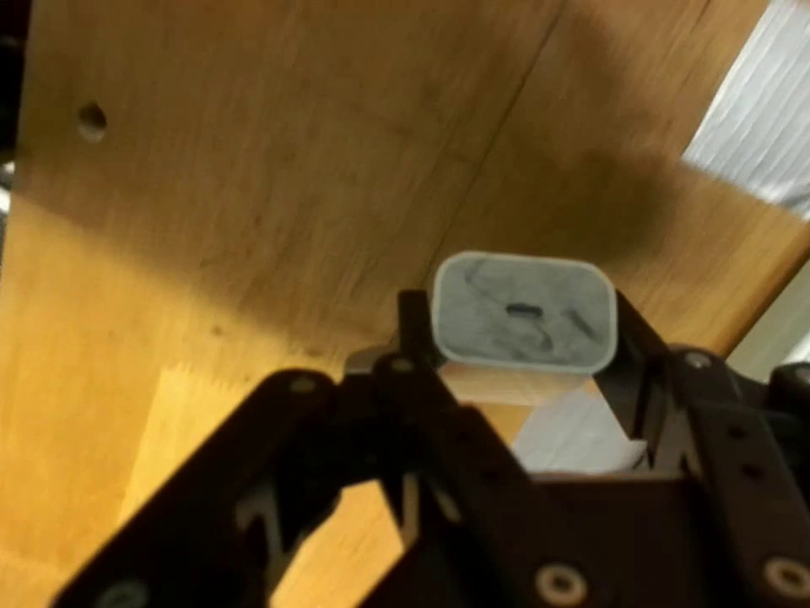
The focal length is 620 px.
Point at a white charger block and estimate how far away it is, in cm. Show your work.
Position in the image: (525, 309)
Opposite edges: (432, 323), (616, 337)
Size in the image = sqrt((616 - 432)**2 + (337 - 323)**2) = 185 px
True size ~ 4.3 cm
Depth = focal length * true size / size in the image = 620 * 4.3 / 185 = 14.4 cm
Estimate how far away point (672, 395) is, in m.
0.12
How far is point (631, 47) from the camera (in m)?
0.17
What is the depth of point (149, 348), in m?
0.24
